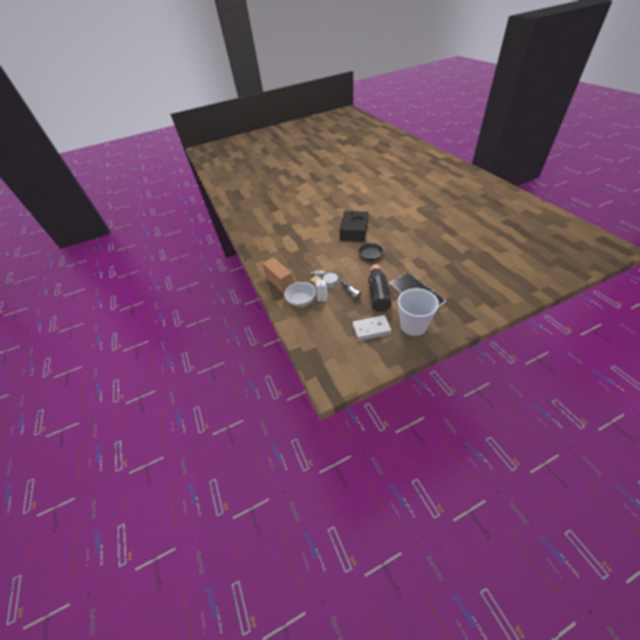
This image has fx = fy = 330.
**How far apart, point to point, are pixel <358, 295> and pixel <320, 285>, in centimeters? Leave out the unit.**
10.7

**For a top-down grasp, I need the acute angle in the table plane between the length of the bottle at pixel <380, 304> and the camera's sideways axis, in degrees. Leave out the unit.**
90

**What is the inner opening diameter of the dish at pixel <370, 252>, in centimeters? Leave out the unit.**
7.1

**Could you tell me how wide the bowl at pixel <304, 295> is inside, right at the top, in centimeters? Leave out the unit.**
7.7

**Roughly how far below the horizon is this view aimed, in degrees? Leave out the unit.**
48

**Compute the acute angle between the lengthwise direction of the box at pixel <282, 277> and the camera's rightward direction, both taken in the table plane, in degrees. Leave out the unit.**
52

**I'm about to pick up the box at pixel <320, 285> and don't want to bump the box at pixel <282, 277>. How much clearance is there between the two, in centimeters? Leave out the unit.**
8.0

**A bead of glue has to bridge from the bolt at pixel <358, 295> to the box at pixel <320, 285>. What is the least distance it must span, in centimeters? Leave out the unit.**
4.7

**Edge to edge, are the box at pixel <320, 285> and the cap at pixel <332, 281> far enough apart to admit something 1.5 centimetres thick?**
yes

